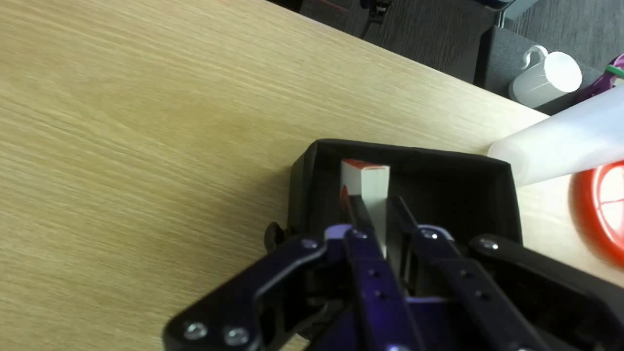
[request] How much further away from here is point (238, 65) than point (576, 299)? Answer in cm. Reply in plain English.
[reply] Close to 22.4 centimeters.
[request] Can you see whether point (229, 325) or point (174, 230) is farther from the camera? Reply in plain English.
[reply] Point (174, 230) is further away.
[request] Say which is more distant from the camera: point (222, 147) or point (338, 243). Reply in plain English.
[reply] Point (222, 147), I'd say.
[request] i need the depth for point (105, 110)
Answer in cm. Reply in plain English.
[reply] Point (105, 110) sits about 28.5 centimeters away.
